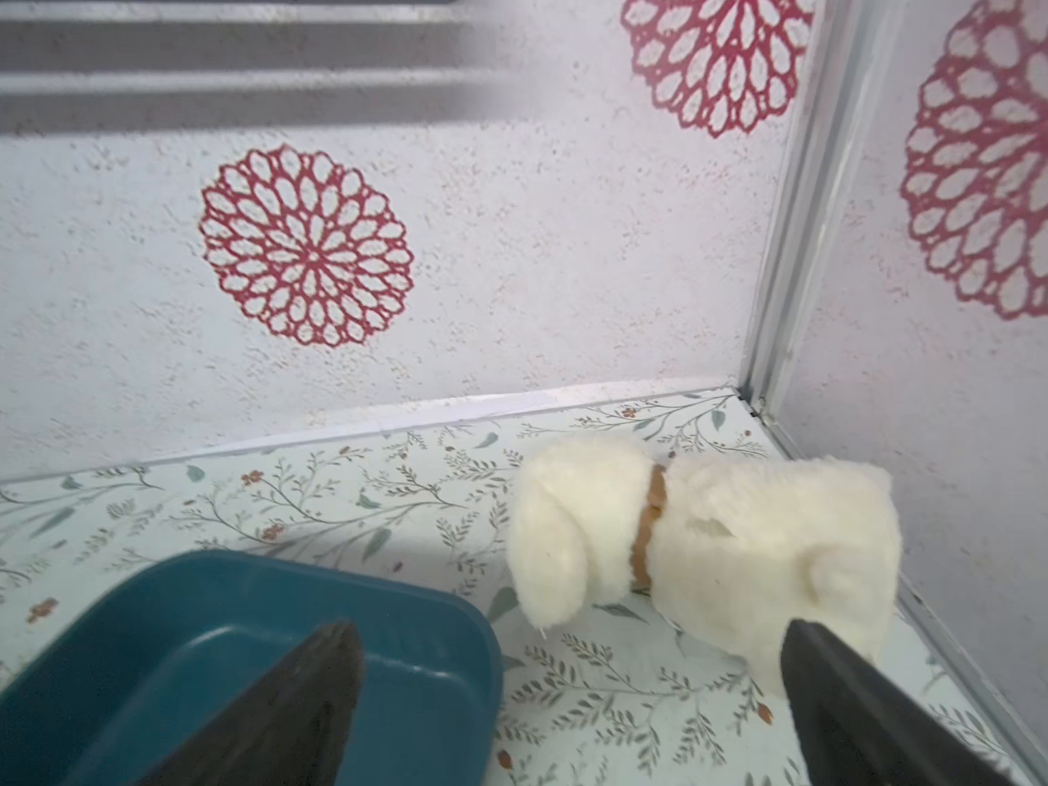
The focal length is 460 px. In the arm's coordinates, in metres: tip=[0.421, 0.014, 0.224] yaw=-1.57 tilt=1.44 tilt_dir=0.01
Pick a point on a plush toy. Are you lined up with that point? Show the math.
Plush toy: at (735, 536)
Spot straight below the gripper: below the image
Offset right in the image ~ 0.078 m
Offset up in the image ~ 0.105 m
Image right, in the arm's axes = (cos(yaw), sin(yaw)) = (cos(-1.57), sin(-1.57)) = (0.001, -1.000)
Image up, in the arm's axes = (-sin(yaw), cos(yaw)) = (1.000, 0.001)
Move = offset right * image right + offset up * image up = 0.078 * (0.001, -1.000) + 0.105 * (1.000, 0.001) = (0.105, -0.078) m
New position = tip + move = (0.421, 0.014) + (0.105, -0.078) = (0.526, -0.064) m
Distance to move = sqrt(0.105**2 + (-0.078)**2) = 0.131 m
Lined up (within 0.02 m)? 0.131 >= 0.02, so no
